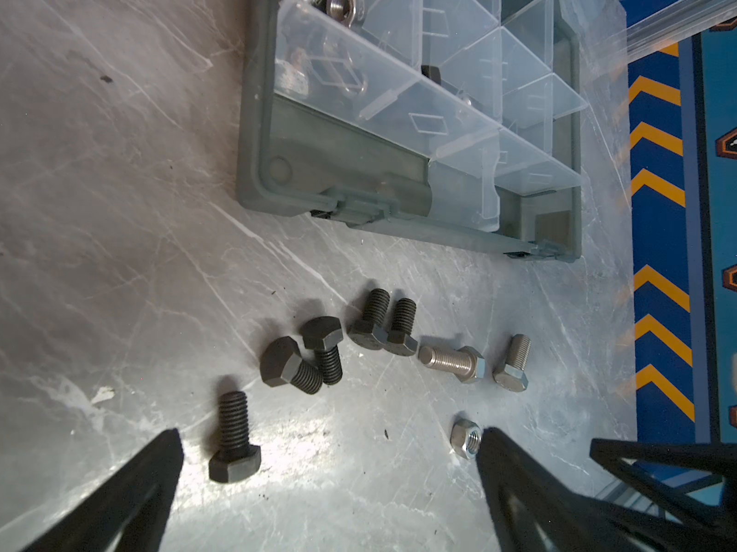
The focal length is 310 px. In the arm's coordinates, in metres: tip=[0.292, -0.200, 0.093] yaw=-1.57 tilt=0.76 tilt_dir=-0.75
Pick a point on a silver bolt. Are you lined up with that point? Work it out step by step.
Silver bolt: at (464, 363)
Where the gripper would land if it went straight down: (242, 383)
Error right in the image ≈ 0.162 m
Error up in the image ≈ -0.006 m, ignoring height (the point only appears above the landing spot because of the viewpoint)
Image right, in the arm's axes = (cos(yaw), sin(yaw)) = (cos(-1.57), sin(-1.57)) = (0.001, -1.000)
Image up, in the arm's axes = (-sin(yaw), cos(yaw)) = (1.000, 0.001)
Move = error right × image right + error up × image up = 0.162 × (0.001, -1.000) + (-0.006) × (1.000, 0.001) = (-0.006, -0.162) m
Target = tip + move = (0.292, -0.200) + (-0.006, -0.162) = (0.286, -0.362) m
Length of the move = √((-0.006)² + (-0.162)²) = 0.162 m
Lined up (within 0.02 m)? 0.162 ≥ 0.02, so no
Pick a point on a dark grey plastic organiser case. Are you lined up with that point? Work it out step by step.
Dark grey plastic organiser case: at (319, 167)
Where the gripper would land if it went straight down: (242, 383)
Error right in the image ≈ 0.043 m
Error up in the image ≈ 0.115 m
Image right, in the arm's axes = (cos(yaw), sin(yaw)) = (cos(-1.57), sin(-1.57)) = (0.001, -1.000)
Image up, in the arm's axes = (-sin(yaw), cos(yaw)) = (1.000, 0.001)
Move = error right × image right + error up × image up = 0.043 × (0.001, -1.000) + 0.115 × (1.000, 0.001) = (0.115, -0.043) m
Target = tip + move = (0.292, -0.200) + (0.115, -0.043) = (0.407, -0.243) m
Length of the move = √(0.115² + (-0.043)²) = 0.123 m
Lined up (within 0.02 m)? 0.123 ≥ 0.02, so no
